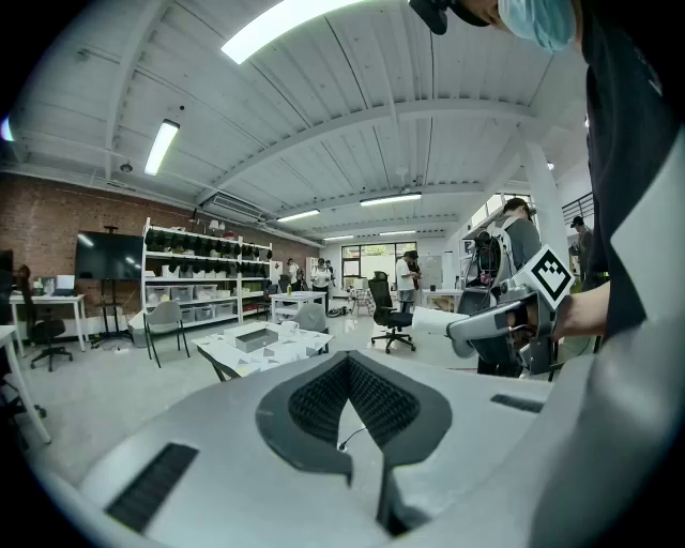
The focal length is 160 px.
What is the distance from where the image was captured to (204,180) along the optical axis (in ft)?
7.737

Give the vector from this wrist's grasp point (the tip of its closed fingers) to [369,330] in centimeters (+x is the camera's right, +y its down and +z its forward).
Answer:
(52.2, 114.5, 302.5)

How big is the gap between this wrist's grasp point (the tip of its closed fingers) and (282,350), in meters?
0.907

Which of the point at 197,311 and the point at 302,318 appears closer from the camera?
the point at 302,318

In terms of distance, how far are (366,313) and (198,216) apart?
5.022 meters

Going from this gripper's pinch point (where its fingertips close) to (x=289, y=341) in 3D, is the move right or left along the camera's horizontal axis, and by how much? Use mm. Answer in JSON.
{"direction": "left", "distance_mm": 357}

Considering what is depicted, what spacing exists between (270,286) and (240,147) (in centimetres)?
326.1

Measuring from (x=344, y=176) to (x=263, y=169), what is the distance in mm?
1475

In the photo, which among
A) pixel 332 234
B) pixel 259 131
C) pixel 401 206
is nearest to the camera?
pixel 259 131

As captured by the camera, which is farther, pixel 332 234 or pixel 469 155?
pixel 332 234

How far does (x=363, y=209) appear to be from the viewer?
432.3 centimetres

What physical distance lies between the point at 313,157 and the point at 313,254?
424.7 cm

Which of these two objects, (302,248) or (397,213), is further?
(302,248)

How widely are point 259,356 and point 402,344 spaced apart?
223.5 cm

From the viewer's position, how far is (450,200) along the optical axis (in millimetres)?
3456

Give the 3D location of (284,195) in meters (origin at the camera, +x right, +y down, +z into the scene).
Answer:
(-1.396, -1.787, 3.473)

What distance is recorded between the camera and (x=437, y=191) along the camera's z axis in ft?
9.482

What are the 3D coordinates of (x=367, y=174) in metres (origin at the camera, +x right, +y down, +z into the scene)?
(0.451, -1.804, 2.750)

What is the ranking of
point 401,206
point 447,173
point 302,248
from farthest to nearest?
point 302,248 > point 401,206 > point 447,173

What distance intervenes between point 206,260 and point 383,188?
4.043 metres

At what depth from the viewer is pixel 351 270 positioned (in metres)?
5.344

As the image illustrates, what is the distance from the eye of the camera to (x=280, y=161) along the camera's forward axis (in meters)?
2.262

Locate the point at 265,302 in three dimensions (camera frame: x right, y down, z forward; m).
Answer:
(-2.031, 0.821, 3.954)

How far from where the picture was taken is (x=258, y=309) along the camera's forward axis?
12.730 feet

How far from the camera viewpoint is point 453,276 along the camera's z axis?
17.807 feet

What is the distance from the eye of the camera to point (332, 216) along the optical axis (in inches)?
193.21

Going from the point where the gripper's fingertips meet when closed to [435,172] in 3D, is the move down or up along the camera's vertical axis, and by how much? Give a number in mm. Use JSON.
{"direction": "up", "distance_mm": 1874}
